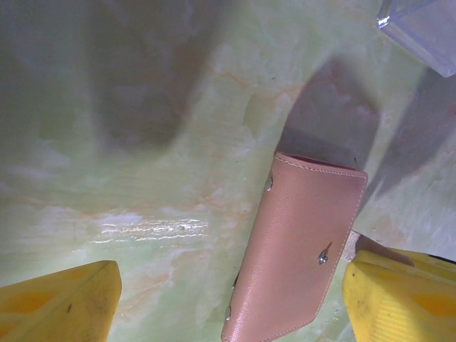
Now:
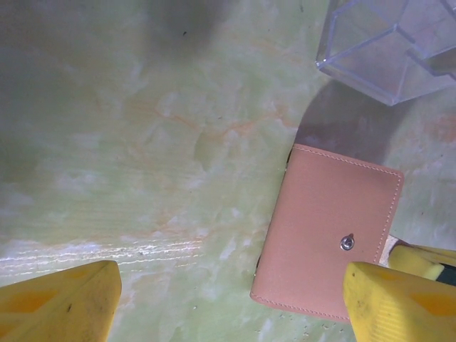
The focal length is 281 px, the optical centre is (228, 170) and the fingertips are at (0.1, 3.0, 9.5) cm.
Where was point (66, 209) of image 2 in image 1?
[106, 174]
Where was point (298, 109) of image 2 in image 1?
[354, 74]
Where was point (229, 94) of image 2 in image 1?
[284, 51]
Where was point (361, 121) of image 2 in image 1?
[414, 94]
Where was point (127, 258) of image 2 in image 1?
[168, 232]
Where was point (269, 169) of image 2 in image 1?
[318, 141]
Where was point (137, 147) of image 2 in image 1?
[185, 107]
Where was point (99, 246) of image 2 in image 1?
[140, 218]
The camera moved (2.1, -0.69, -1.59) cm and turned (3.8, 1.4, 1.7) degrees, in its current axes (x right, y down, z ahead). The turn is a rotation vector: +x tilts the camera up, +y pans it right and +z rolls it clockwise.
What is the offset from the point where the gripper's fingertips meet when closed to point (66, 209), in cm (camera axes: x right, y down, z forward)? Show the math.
Same point in image 1: (106, 174)
Lens distortion: small
Corrected for the turn = (106, 174) rotated by (-3.8, -1.4, -1.7) degrees = (98, 197)
Parallax in x = 98 - 66 = 32 px
Pixels from centre = 98 - 228 = -130 px
Depth = (focal length * move right - pixels from centre * move ahead) / parallax = (281 * 2.1 - (-130) * (-1.59)) / 32 = (590.1 - 206.7) / 32 = 383.4 / 32 = 12.0 cm
Right of the camera = (x - centre x) * depth / focal length = (66 - 228) * 12.0 / 281 = -6.9 cm
Down from the camera = (y - centre y) * depth / focal length = (209 - 170) * 12.0 / 281 = 1.7 cm
From the fingertips = (right, down, depth) - fingertips = (-6.9, 1.7, 12.0) - (0.1, 3.0, 9.5) = (-7.0, -1.3, 2.5) cm
Is that point where the fingertips would close? no
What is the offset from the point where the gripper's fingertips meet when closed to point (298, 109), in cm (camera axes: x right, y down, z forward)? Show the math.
Same point in image 1: (354, 74)
Lens distortion: small
Corrected for the turn = (354, 74) rotated by (-3.8, -1.4, -1.7) degrees = (341, 92)
Parallax in x = 341 - 298 = 43 px
Pixels from centre = 341 - 228 = 113 px
Depth = (focal length * move right - pixels from centre * move ahead) / parallax = (281 * 2.1 - 113 * (-1.59)) / 43 = (590.1 - (-179.67)) / 43 = 769.77 / 43 = 17.9 cm
Right of the camera = (x - centre x) * depth / focal length = (298 - 228) * 17.9 / 281 = 4.5 cm
Down from the camera = (y - centre y) * depth / focal length = (109 - 170) * 17.9 / 281 = -3.9 cm
From the fingertips = (right, down, depth) - fingertips = (4.5, -3.9, 17.9) - (0.1, 3.0, 9.5) = (4.4, -6.9, 8.4) cm
Is that point where the fingertips would close? no
